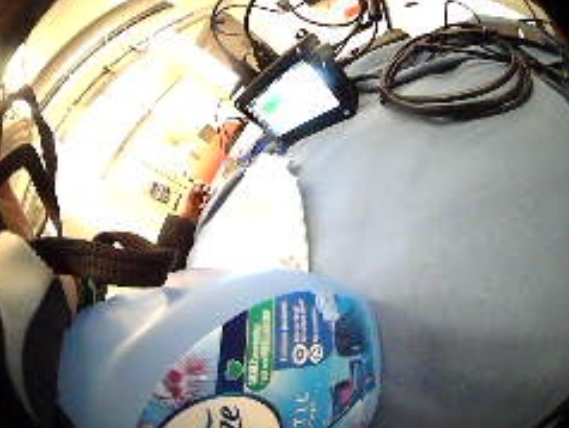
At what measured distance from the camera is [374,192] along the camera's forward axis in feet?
0.384

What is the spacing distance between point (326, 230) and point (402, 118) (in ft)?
0.384

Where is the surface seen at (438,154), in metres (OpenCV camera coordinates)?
(0.095, -0.039, 0.089)

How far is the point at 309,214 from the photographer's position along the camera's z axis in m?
0.160

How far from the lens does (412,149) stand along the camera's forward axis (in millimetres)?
108

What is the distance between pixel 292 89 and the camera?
0.191 m

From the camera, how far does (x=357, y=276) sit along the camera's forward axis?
96 millimetres

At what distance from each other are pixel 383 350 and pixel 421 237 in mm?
59

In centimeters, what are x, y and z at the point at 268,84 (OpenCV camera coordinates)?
(-2.0, -15.5, 19.5)

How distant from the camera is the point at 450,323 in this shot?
50 millimetres

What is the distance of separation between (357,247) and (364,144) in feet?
0.319

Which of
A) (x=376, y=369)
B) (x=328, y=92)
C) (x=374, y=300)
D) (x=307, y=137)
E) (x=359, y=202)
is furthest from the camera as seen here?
(x=307, y=137)

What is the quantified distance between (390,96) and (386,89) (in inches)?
0.70

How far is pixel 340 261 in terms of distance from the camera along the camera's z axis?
11.0cm

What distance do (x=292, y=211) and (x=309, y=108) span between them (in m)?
0.141

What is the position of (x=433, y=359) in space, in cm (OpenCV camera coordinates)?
(6.1, 6.0, 4.6)

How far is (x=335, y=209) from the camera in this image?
13.7 cm

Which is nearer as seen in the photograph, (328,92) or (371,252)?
(371,252)

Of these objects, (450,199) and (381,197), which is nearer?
(450,199)

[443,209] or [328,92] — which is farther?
[328,92]

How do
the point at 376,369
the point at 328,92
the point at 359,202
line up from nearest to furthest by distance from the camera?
the point at 376,369 < the point at 359,202 < the point at 328,92

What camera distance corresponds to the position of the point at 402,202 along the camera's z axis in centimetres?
9.7

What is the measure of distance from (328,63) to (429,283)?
0.699ft
